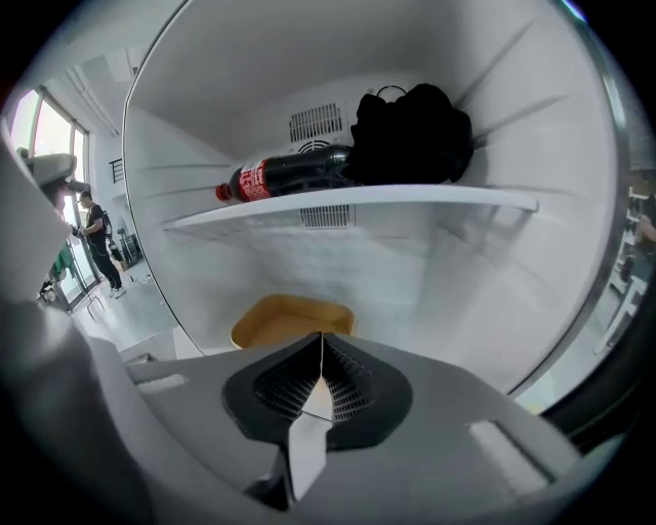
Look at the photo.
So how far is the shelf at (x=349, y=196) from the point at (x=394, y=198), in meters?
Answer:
0.021 meters
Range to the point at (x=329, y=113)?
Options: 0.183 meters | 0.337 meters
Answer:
0.183 meters
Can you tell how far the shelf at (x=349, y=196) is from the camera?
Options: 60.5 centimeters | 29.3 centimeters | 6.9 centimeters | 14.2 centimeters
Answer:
6.9 centimeters
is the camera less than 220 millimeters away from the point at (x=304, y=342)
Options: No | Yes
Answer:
Yes
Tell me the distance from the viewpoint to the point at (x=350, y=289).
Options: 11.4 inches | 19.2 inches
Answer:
11.4 inches
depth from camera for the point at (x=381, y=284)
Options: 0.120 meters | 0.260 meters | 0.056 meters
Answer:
0.260 meters
